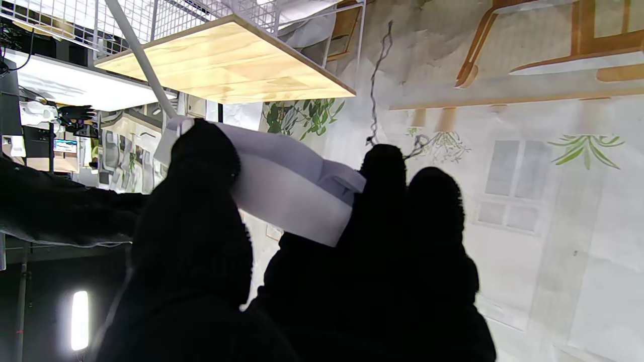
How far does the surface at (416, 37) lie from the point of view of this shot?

61.5 centimeters

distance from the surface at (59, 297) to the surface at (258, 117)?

468.2 centimeters

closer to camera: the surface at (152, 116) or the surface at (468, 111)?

the surface at (468, 111)

